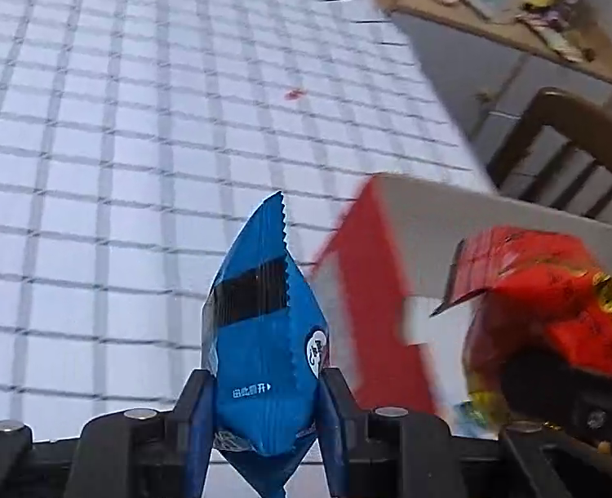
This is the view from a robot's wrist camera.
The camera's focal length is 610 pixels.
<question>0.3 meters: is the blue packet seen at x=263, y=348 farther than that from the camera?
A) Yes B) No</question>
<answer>B) No</answer>
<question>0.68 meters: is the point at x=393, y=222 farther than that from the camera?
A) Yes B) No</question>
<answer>B) No</answer>
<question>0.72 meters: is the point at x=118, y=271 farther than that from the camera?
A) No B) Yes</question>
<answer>A) No</answer>
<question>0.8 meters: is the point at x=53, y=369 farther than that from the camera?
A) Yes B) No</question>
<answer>B) No</answer>
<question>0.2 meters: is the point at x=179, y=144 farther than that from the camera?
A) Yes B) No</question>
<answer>A) Yes</answer>
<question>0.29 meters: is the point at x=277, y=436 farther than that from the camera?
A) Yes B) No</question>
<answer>B) No</answer>
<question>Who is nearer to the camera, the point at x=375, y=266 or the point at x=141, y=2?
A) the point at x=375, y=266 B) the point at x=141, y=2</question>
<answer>A) the point at x=375, y=266</answer>
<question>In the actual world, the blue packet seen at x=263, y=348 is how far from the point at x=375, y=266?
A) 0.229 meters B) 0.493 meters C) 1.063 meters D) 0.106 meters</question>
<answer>A) 0.229 meters</answer>
